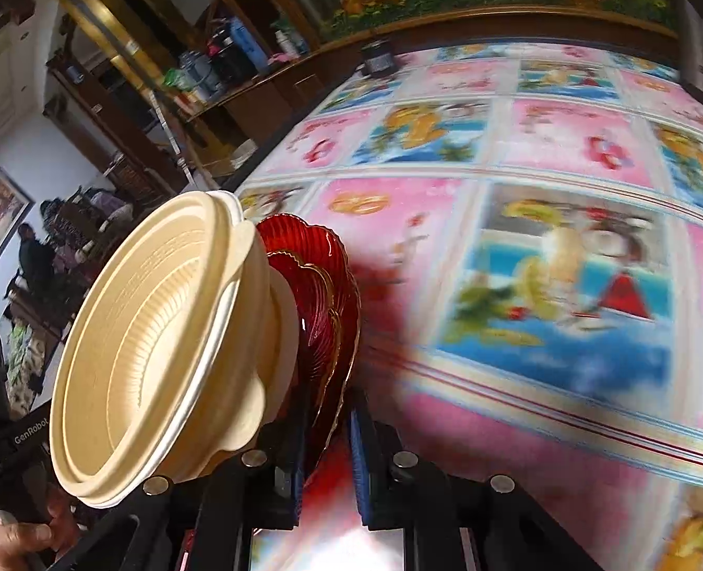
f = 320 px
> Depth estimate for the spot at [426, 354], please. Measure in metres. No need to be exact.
0.15 metres
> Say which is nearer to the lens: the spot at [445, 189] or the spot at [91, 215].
the spot at [445, 189]
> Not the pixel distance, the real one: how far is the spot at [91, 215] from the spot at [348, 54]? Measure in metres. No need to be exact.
2.70 metres
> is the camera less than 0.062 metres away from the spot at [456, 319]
no
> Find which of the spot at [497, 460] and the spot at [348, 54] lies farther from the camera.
the spot at [348, 54]
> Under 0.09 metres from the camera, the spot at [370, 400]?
no
